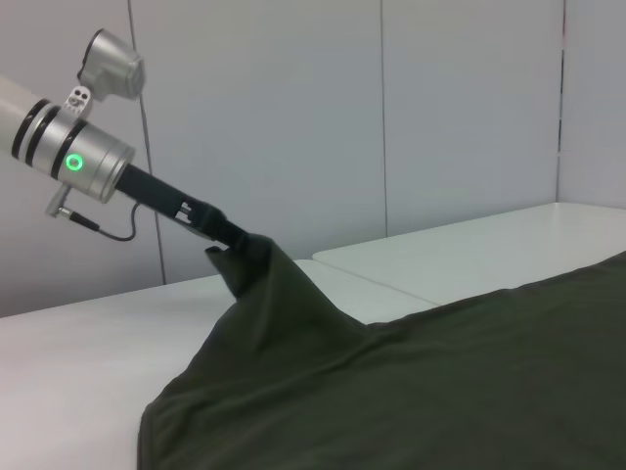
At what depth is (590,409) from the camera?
421mm

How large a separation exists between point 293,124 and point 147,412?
0.56 m

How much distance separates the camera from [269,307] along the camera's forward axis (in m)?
0.54

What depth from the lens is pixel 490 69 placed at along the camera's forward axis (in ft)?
3.51

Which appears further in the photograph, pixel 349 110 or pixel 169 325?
pixel 349 110

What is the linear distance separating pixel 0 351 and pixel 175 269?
29.6 cm

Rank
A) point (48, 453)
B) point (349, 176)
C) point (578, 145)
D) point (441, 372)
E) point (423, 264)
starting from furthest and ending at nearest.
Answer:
point (578, 145) → point (349, 176) → point (423, 264) → point (441, 372) → point (48, 453)

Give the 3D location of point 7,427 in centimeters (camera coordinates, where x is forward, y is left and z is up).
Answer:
(44.5, 23.2, -14.3)

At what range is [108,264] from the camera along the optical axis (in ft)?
2.68

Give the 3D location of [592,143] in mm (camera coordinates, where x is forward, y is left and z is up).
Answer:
(1129, -515, 175)

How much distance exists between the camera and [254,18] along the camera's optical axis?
84.4cm

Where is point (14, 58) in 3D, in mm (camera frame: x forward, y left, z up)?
(713, 364, 212)

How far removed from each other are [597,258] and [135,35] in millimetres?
672

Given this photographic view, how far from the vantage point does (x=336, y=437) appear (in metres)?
0.40

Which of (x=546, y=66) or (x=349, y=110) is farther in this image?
(x=546, y=66)

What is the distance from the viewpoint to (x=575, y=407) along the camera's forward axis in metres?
0.42

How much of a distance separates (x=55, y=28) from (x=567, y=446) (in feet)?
2.31

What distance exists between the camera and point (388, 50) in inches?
37.84

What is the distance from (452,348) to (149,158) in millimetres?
495

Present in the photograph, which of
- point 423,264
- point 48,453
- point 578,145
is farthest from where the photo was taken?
point 578,145

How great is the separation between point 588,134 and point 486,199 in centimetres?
22.7

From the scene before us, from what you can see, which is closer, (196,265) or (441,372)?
(441,372)

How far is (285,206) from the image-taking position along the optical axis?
3.044 ft
